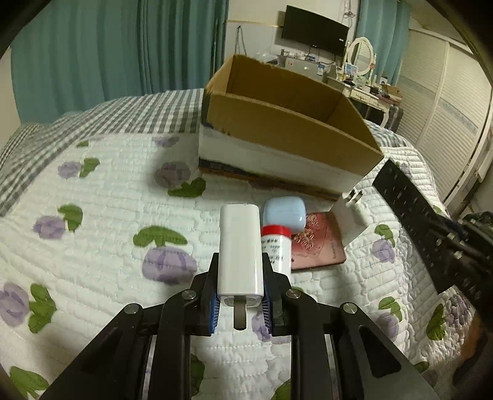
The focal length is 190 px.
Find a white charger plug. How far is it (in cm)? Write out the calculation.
Position in the image: (240, 249)
Edge pixels: (218, 267), (262, 267)
Apparent span = 262 - 218 = 44 px
Real span ~ 2.2 cm
Distance from the camera = focal length * real span / apparent span = 190 * 2.2 / 44 = 9.5 cm
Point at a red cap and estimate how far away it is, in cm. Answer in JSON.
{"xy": [277, 230], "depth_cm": 18.7}
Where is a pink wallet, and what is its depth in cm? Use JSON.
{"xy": [317, 243], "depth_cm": 19.2}
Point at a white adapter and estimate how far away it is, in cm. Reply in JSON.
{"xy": [349, 215], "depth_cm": 18.9}
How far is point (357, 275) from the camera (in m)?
0.186
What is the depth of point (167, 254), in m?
0.169
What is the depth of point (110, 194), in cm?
18.8
